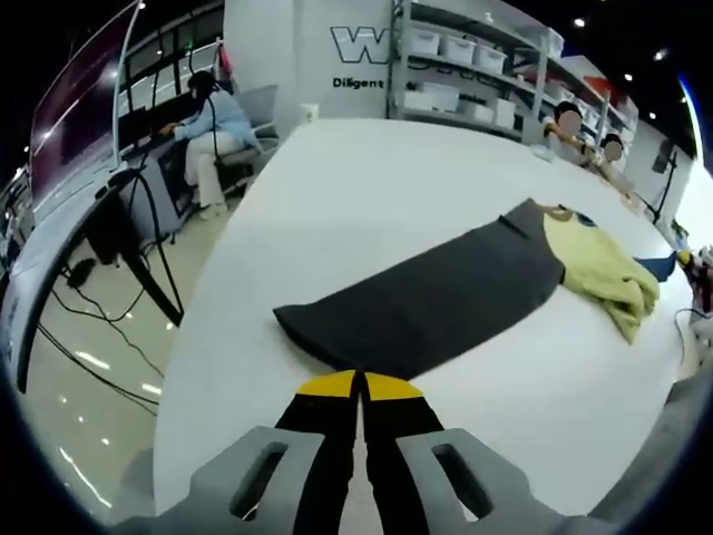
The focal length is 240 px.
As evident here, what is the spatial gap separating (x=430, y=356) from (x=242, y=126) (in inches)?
75.49

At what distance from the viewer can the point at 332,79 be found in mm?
1849

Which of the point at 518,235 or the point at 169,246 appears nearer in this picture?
the point at 518,235

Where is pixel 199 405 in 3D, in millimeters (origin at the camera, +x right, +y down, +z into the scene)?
(-123, 105, 126)

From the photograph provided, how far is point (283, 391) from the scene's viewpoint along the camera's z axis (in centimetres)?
14.5

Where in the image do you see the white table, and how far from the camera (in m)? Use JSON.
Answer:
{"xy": [334, 190], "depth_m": 0.354}

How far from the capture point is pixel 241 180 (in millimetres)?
1717

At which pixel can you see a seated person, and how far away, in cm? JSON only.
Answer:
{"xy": [217, 128], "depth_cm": 130.3}

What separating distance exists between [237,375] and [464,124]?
9.489 ft

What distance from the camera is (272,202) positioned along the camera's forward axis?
327 millimetres

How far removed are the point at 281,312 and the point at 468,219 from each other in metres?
0.272

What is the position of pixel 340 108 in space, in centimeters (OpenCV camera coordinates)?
(-22.4, -166.5, 209.3)

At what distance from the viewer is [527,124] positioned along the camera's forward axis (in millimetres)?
1653

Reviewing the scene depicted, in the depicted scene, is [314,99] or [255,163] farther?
[314,99]

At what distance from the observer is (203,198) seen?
1.501 meters

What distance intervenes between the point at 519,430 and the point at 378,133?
2.523ft

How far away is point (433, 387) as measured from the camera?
150mm

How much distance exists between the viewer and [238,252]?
0.246 metres

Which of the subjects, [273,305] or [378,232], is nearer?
[273,305]
